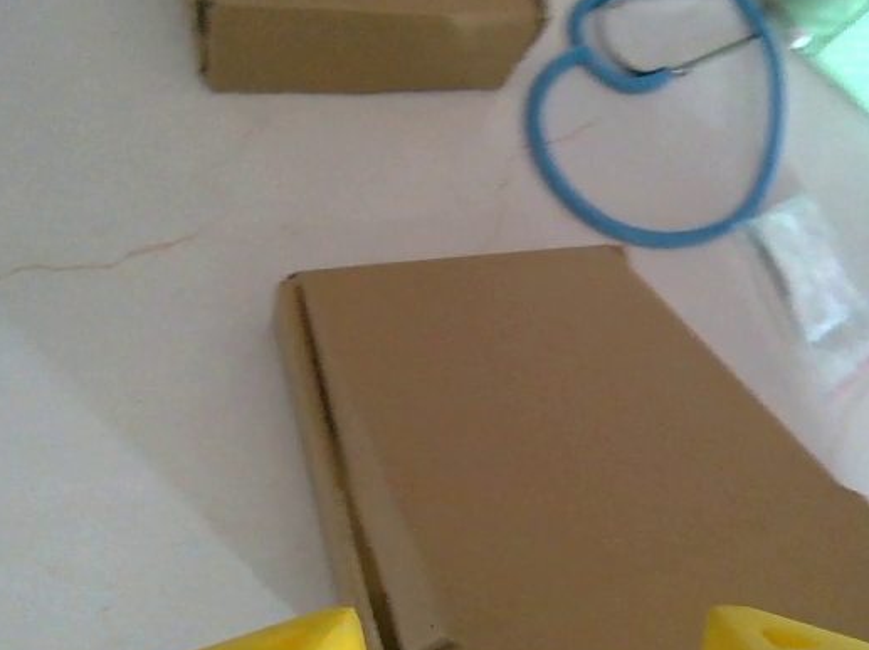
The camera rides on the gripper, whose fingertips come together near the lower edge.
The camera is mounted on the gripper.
The lateral shift required before the jaws line up with the blue stethoscope is 1.1 inches to the right.
Ignoring sideways offset, the blue stethoscope is ahead of the fingertips along the approach axis by 14.2 inches.
Pointing the fingers straight at the cardboard at (x=261, y=42) calls for a shift of 4.4 inches to the left and 3.4 inches up.
The cardboard at (x=261, y=42) lies ahead of the gripper tips, along the gripper axis, by 9.3 inches.
Viewed through the wrist-mounted camera, the blue stethoscope is displaced vertically from the gripper's boresight by 3.3 inches up.
